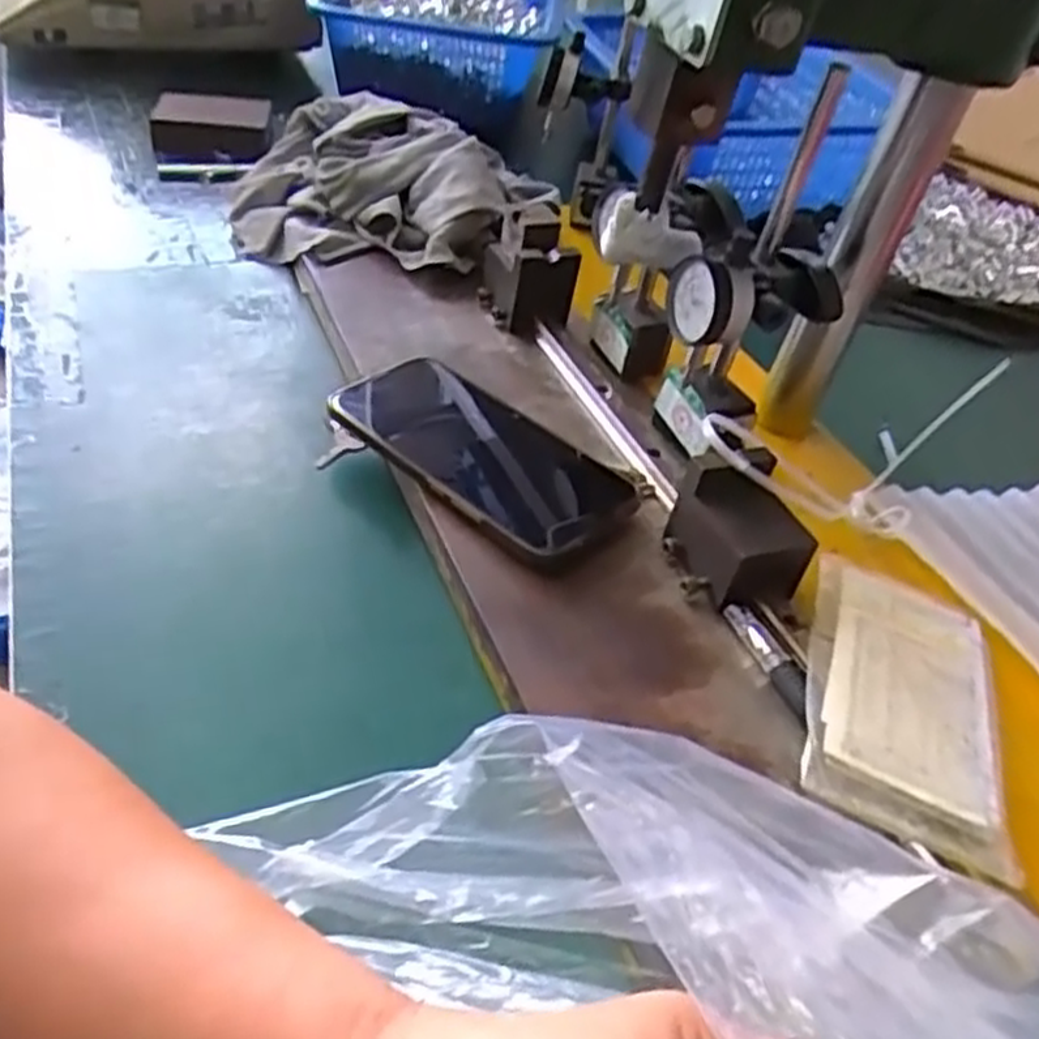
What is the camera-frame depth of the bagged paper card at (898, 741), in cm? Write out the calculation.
Edge pixels: (824, 554), (1020, 889)
Real span across the view ≈ 15.5 cm
Span in pixels = √((1020 - 824)² + (889 - 554)²) = 388 px
Focal length ≈ 940 px
Distance = focal length × real span / span in pixels = 940 × 15.5 / 388 = 37.6 cm
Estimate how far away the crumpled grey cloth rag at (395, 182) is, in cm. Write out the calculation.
Edge pixels: (235, 186), (558, 200)
Real span across the view ≈ 23.7 cm
Span in pixels = √((558 - 235)² + (200 - 186)²) = 323 px
Distance = focal length × real span / span in pixels = 940 × 23.7 / 323 = 69.0 cm
